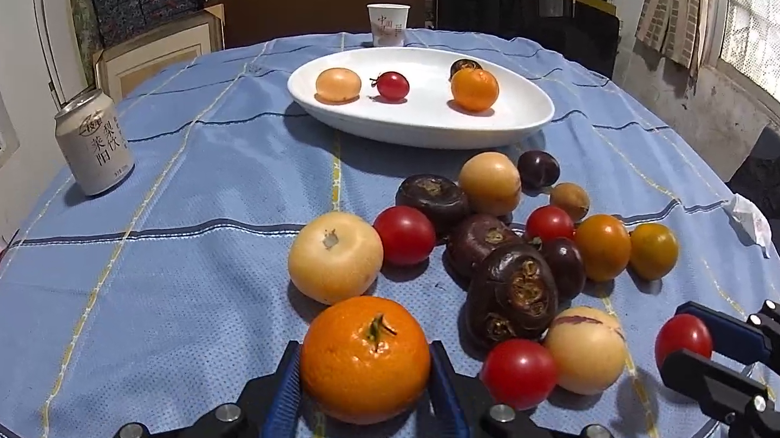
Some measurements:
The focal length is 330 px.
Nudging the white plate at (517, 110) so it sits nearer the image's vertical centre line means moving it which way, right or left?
left
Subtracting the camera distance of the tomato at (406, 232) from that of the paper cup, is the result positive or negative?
positive
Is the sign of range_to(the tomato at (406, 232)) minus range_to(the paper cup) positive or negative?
negative
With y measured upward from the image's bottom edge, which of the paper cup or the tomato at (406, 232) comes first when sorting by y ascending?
the tomato
